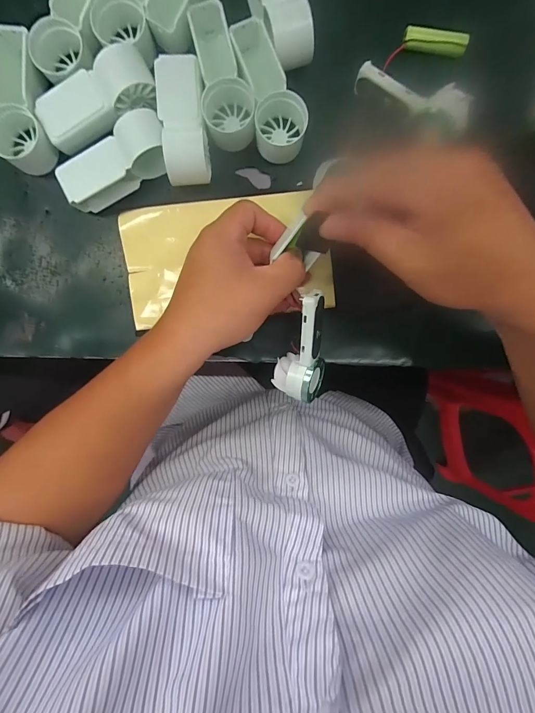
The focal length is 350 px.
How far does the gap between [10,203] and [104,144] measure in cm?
10.4

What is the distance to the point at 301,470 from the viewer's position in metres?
0.29

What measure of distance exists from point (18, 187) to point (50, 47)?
0.11 m

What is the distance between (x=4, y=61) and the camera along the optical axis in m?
0.26

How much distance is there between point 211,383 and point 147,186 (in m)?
0.23

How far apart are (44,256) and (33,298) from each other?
0.04 meters

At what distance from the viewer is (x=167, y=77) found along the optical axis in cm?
26.2

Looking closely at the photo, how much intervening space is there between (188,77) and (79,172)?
0.361 ft

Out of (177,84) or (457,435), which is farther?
(457,435)

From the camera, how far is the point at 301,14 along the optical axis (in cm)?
24.9

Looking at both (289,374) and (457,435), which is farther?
(457,435)

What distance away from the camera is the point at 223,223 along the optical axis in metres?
0.24

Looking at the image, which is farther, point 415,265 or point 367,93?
point 367,93

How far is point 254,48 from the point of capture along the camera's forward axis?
280 millimetres

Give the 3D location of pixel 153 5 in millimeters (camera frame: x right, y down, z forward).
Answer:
(-85, -261, 258)

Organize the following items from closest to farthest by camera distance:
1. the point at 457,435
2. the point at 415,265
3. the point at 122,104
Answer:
the point at 415,265, the point at 122,104, the point at 457,435

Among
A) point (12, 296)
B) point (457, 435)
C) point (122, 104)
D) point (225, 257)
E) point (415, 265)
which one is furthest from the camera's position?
point (457, 435)

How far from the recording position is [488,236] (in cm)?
16.7

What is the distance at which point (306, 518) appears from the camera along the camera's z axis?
0.900 feet

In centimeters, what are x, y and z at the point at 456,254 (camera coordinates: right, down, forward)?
(9.7, -5.3, 17.8)

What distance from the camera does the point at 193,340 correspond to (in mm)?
233

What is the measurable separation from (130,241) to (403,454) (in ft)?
1.32

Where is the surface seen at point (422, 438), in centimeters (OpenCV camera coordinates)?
(46.5, 24.5, 103.5)
